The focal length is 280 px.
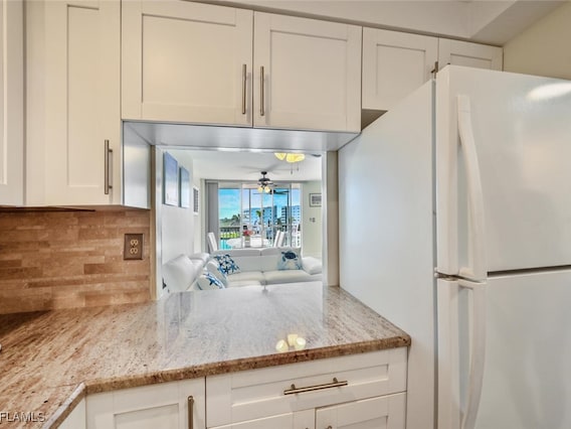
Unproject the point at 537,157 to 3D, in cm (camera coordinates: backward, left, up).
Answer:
(-78, -75, 17)

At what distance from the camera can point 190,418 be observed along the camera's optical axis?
0.82m

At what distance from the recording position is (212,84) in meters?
1.08

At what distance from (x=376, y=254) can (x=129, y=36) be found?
126cm

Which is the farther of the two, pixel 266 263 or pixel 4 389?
pixel 266 263

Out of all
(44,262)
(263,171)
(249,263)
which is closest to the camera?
(44,262)

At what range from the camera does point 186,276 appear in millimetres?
1961

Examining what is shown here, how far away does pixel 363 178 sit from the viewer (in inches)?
49.9

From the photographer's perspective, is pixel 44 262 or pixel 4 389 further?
pixel 44 262

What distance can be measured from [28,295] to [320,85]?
1599mm

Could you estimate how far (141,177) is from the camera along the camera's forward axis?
1294 millimetres

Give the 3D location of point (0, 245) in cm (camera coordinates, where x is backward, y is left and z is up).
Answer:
(-127, 125, -14)

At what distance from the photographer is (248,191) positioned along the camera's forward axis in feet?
23.3

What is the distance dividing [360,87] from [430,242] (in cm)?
75

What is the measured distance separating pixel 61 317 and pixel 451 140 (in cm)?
164

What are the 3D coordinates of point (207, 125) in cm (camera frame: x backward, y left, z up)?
(-110, 30, 35)

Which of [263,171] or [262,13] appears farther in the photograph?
[263,171]

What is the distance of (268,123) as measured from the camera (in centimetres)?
112

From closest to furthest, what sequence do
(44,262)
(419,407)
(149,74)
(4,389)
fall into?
(4,389) → (419,407) → (149,74) → (44,262)

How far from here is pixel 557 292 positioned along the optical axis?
799 mm

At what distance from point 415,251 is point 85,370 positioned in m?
1.04

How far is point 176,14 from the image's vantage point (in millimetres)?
1051

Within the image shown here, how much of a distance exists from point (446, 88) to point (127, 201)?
1154 mm
